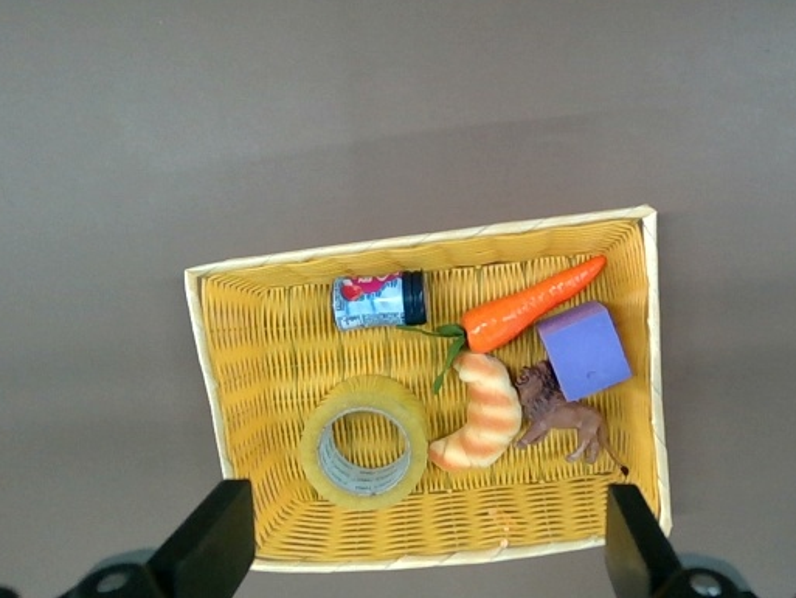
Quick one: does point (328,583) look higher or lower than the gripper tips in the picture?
lower
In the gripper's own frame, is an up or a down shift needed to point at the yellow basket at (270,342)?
down
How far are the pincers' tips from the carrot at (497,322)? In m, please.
0.363
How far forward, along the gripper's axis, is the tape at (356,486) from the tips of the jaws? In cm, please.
36.2
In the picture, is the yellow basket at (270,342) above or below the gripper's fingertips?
above
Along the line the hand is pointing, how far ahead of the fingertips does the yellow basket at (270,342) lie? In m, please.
0.394
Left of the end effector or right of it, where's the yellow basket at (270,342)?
left
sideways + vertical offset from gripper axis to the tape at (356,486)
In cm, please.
left by 9.4, then down by 17.1
